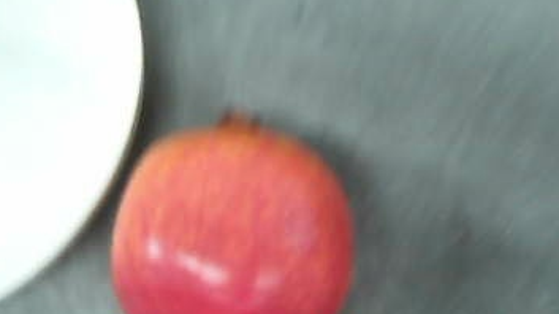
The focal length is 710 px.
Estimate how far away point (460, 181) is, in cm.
25.9
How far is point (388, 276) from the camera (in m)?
0.256
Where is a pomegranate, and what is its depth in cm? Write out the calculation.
Position in the image: (233, 240)
Edge pixels: (121, 203), (345, 297)
Apparent size = sqrt((345 - 121)**2 + (297 - 203)**2) = 243 px
Real size ~ 7.3 cm
Depth = focal length * real size / apparent size = 710 * 7.3 / 243 = 21.3 cm
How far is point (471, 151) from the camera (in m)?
0.260
